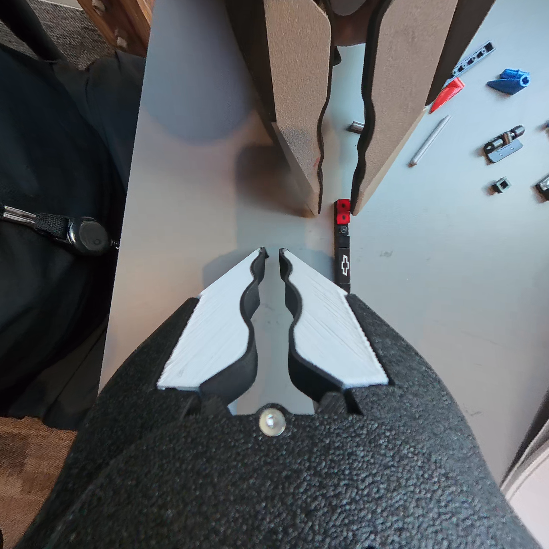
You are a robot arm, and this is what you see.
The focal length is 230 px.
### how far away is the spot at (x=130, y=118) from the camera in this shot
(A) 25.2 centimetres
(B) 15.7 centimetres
(A) 25.2 centimetres

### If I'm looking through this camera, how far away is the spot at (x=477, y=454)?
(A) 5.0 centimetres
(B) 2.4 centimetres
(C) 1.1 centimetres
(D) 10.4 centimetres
(A) 5.0 centimetres

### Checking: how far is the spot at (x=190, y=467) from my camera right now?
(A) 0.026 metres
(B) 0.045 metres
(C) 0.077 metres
(B) 0.045 metres

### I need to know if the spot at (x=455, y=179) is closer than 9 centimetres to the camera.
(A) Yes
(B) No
(B) No

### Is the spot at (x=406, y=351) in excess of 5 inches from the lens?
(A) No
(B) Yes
(A) No

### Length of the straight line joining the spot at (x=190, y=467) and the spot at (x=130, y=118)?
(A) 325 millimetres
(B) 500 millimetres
(A) 325 millimetres

